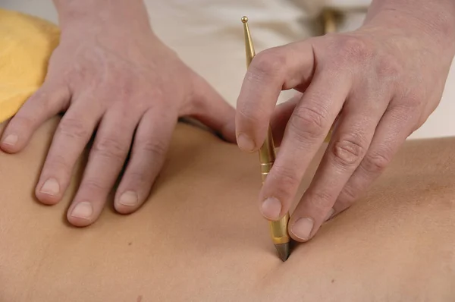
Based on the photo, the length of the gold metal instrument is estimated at 135 millimeters.
